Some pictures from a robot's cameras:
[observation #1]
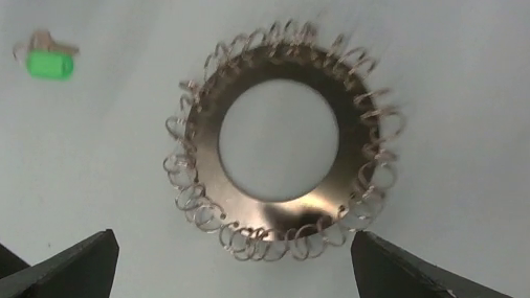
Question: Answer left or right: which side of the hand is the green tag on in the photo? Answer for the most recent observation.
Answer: left

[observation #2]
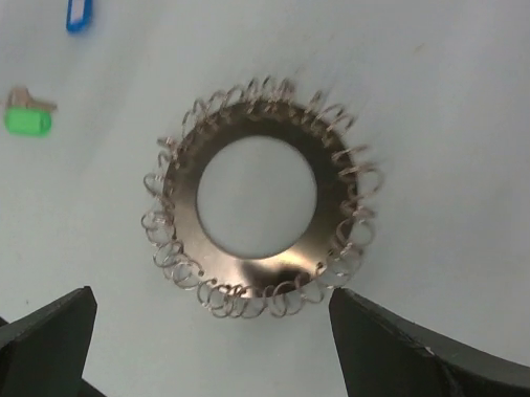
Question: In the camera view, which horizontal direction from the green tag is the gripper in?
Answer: right

